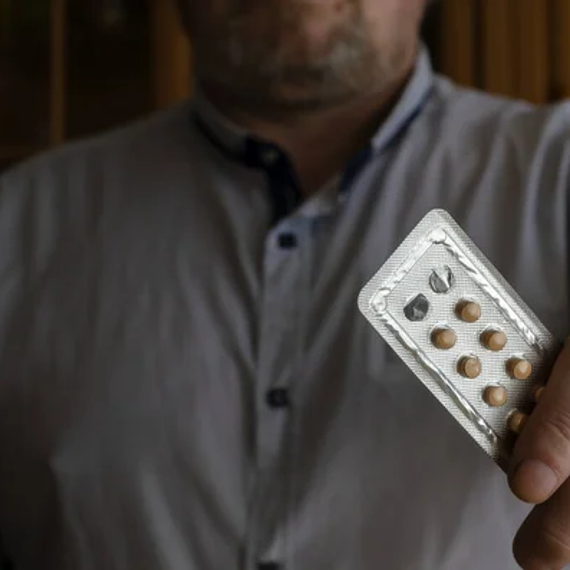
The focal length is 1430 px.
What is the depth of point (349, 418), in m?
0.842
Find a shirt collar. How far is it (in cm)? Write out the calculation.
Position in the image: (379, 139)
Opposite edges: (204, 131), (428, 96)
Apparent span = √((428 - 204)² + (131 - 96)²) = 227 px
Physical span ≈ 15.5 cm
Distance from the camera = focal length · physical span / apparent span = 1430 · 15.5 / 227 = 97.6 cm
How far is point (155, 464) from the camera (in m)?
0.865
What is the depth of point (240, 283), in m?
0.914
